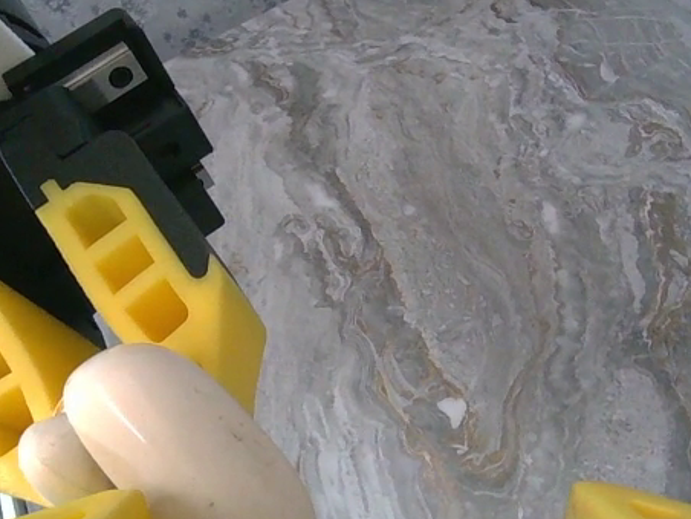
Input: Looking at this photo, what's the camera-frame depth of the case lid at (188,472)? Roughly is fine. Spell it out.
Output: nine centimetres
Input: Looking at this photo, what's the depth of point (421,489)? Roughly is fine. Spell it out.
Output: thirty-eight centimetres
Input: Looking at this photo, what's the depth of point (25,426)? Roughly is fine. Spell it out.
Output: twelve centimetres
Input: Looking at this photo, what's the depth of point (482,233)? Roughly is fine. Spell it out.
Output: forty-eight centimetres
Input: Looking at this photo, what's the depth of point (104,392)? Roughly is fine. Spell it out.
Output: nine centimetres
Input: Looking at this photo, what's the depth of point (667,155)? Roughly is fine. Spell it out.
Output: forty-nine centimetres
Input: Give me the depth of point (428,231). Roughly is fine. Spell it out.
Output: forty-nine centimetres
